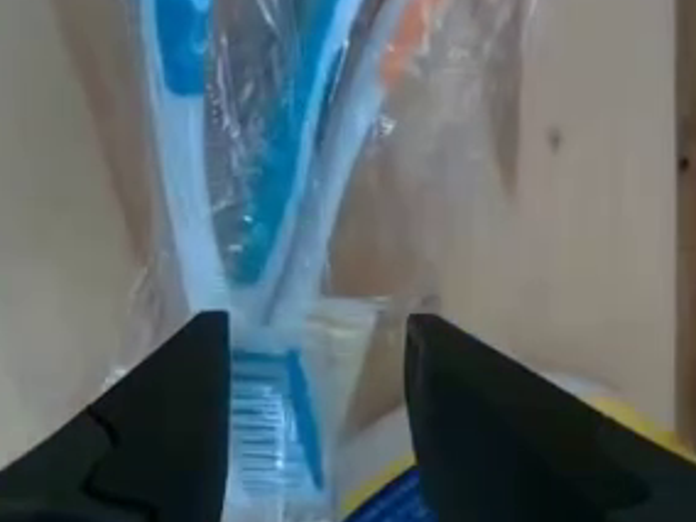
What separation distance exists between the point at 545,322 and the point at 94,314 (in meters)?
0.091

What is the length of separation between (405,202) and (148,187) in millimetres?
46

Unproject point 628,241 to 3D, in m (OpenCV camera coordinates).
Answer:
(0.056, -0.004, 0.169)

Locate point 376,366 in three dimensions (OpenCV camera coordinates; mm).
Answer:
(5, 19, 148)

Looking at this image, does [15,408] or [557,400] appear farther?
[15,408]

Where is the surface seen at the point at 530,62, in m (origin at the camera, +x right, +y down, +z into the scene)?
(0.031, -0.034, 0.140)

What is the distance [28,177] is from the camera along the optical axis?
4.25 inches

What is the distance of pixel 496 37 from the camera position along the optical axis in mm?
134

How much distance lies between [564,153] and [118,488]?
0.115m

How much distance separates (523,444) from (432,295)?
78mm

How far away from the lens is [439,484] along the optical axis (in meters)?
0.095

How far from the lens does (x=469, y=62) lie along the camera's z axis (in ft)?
0.440

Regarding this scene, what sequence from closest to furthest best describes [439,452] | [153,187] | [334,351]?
[439,452] → [153,187] → [334,351]

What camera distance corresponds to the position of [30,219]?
0.363 feet

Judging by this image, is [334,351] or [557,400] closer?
[557,400]

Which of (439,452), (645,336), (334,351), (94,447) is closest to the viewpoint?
(94,447)

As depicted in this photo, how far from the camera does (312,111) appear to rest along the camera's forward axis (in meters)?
0.120

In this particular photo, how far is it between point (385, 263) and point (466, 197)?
1.9 cm

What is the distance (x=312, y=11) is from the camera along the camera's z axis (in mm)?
113

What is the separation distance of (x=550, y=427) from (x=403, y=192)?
0.069 metres

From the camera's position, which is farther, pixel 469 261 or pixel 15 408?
pixel 469 261

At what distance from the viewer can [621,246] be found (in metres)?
0.168

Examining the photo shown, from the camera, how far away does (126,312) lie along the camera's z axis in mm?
124
